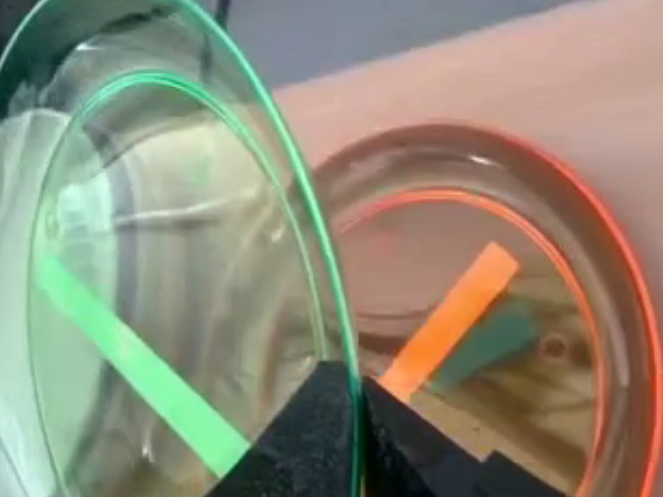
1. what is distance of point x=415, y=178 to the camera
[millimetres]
218 mm.
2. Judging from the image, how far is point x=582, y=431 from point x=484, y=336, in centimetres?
3.8 cm.
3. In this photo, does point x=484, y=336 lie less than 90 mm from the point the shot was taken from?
No.
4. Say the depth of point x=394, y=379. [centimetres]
21.1 cm.
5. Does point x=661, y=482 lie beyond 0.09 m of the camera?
Yes.
